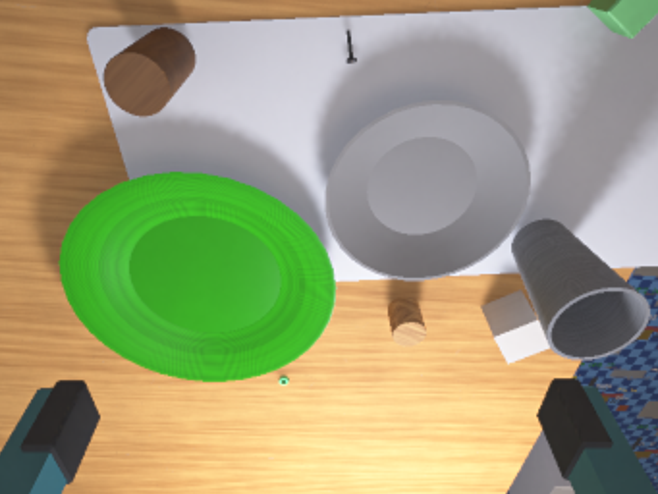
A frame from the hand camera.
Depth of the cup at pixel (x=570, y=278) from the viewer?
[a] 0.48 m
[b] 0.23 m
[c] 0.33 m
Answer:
[c] 0.33 m
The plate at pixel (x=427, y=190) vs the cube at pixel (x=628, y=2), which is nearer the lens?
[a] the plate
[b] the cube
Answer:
[b] the cube
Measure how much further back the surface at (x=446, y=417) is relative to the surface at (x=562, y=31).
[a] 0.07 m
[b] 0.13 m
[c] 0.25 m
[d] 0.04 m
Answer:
[c] 0.25 m
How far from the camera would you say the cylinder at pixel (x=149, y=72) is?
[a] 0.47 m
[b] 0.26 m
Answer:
[b] 0.26 m
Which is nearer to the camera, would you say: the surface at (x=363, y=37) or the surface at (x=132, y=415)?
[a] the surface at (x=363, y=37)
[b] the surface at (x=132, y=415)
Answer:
[a] the surface at (x=363, y=37)
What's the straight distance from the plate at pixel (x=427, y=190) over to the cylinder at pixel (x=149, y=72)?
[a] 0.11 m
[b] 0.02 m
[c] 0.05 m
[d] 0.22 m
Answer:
[d] 0.22 m
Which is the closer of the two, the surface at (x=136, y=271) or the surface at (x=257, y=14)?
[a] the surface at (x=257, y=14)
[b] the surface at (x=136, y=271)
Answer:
[a] the surface at (x=257, y=14)
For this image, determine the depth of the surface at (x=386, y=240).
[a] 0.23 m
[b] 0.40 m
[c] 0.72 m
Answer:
[b] 0.40 m
